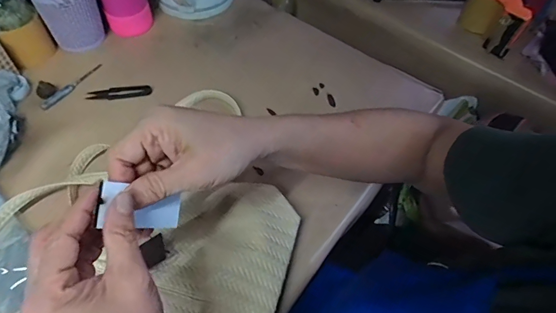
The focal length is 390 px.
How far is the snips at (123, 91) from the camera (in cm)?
61.7
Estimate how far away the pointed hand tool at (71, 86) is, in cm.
62.0
